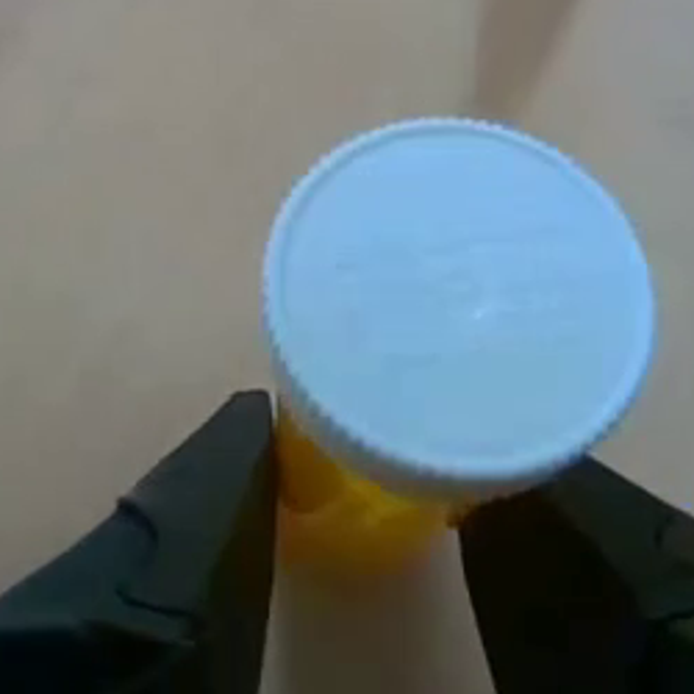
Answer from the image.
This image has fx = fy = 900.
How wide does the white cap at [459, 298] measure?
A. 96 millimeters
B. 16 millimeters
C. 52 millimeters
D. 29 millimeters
D.
